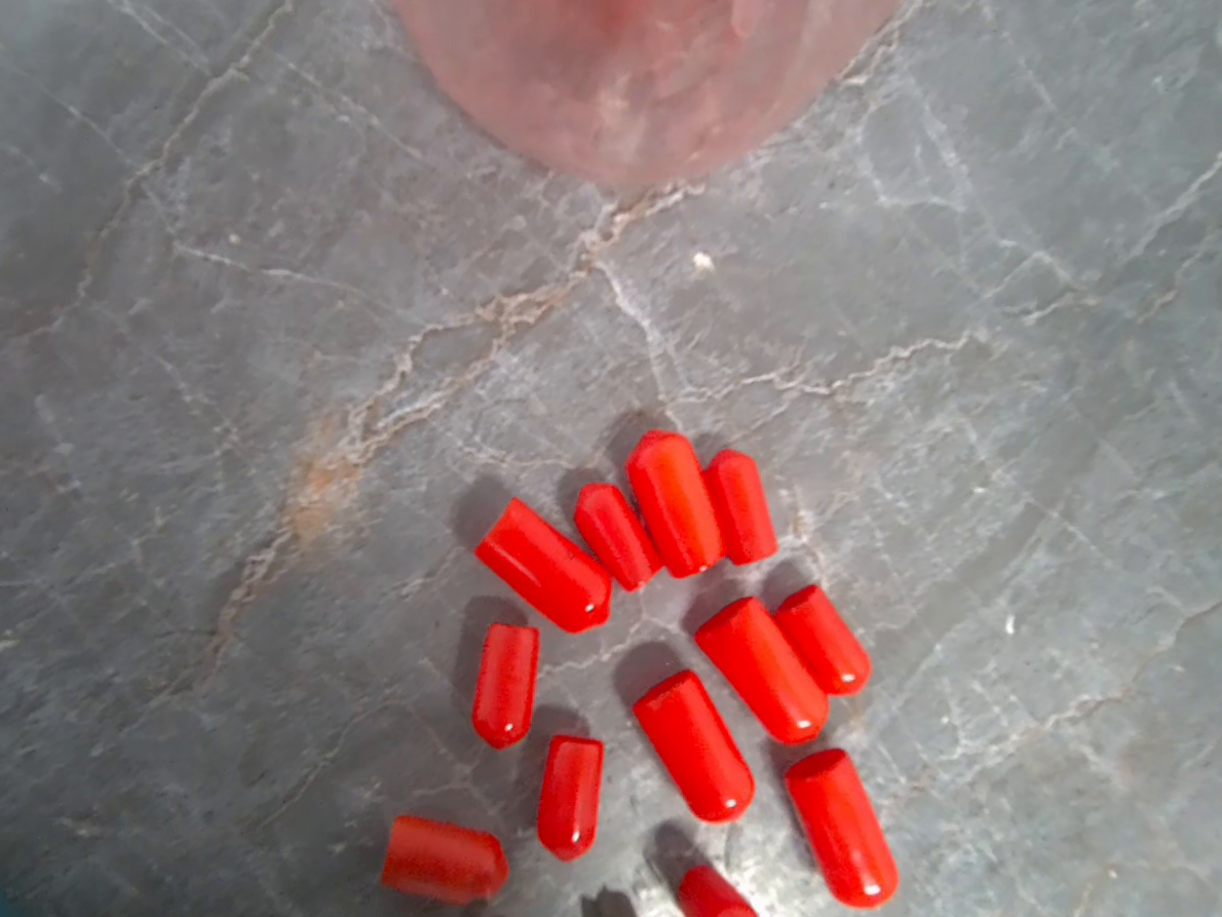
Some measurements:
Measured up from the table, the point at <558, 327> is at 0.0 centimetres.
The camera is 11.7 centimetres above the table.
